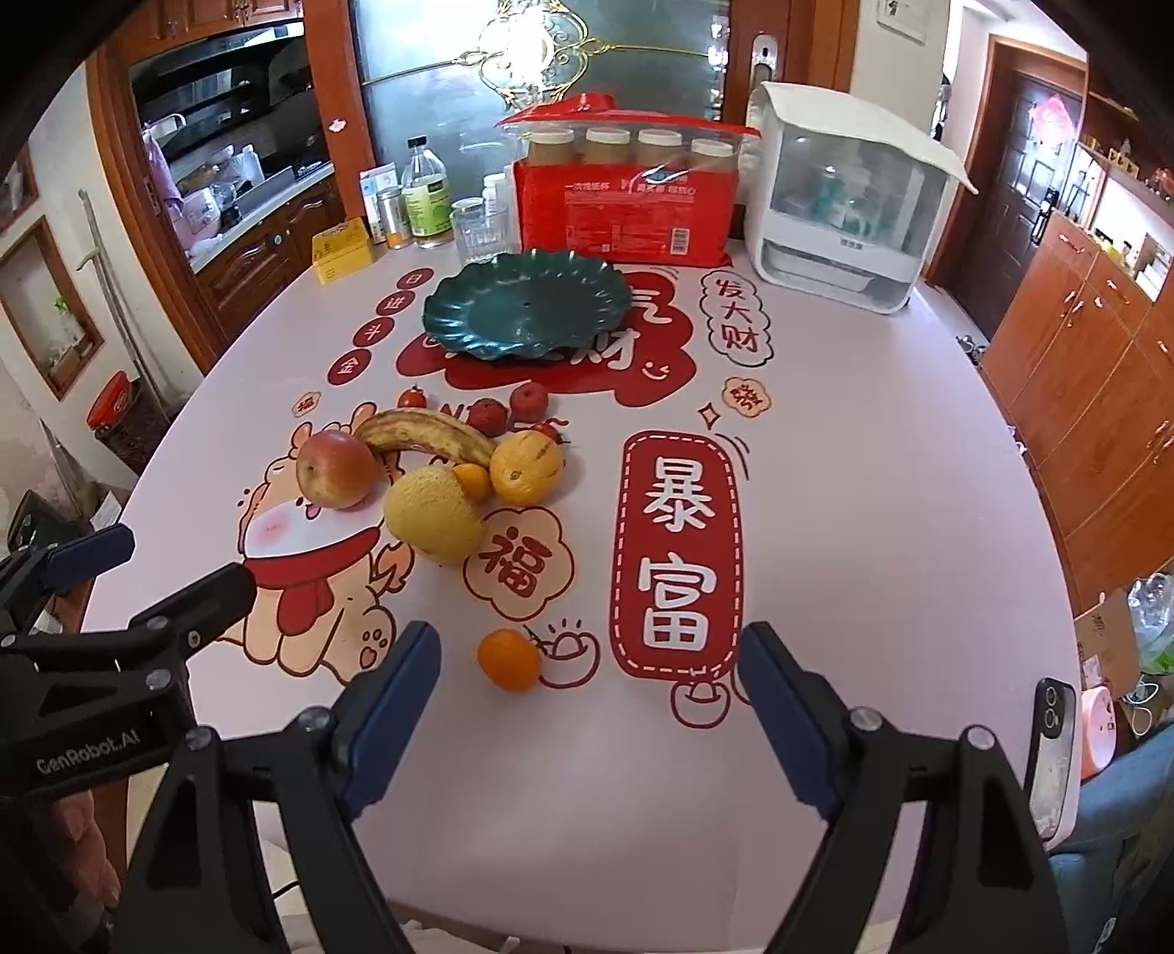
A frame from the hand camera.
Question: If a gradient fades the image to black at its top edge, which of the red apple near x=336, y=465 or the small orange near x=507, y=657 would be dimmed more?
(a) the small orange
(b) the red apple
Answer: b

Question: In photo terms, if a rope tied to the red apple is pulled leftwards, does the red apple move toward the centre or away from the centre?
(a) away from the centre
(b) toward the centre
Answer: a

